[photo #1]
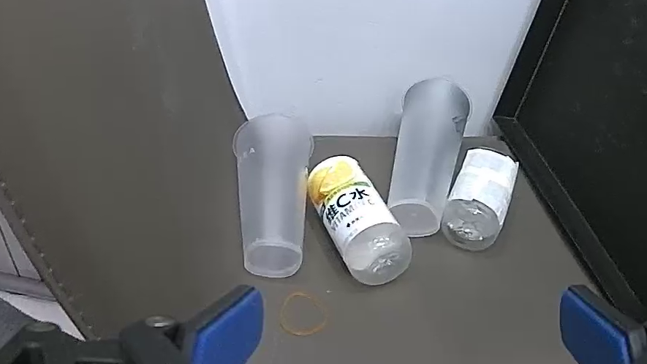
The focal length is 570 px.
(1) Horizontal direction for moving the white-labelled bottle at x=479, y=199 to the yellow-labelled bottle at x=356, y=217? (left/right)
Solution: Left
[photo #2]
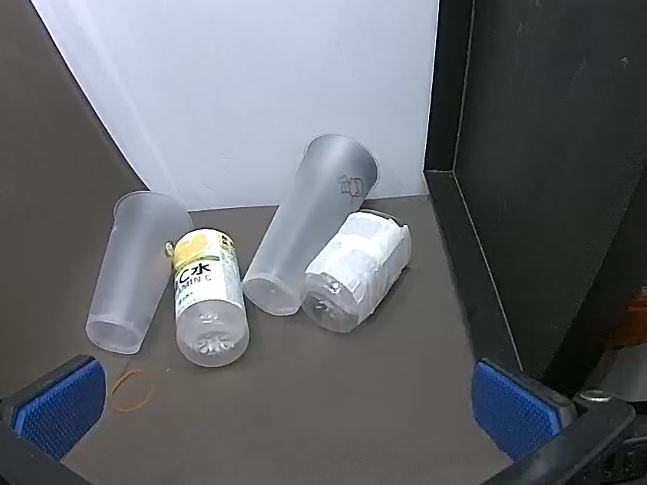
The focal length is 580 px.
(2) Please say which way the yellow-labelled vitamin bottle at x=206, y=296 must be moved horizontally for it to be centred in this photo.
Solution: Right
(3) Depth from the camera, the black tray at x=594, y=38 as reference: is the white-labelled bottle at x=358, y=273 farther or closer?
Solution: Farther
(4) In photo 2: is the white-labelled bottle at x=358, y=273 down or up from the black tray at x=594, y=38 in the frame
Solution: Down
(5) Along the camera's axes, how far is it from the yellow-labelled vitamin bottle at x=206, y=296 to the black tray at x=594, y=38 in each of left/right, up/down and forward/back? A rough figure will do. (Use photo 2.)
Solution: 23 centimeters to the right; 15 centimeters up; 19 centimeters back
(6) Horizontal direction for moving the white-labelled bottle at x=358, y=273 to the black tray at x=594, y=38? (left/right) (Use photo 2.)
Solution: Right
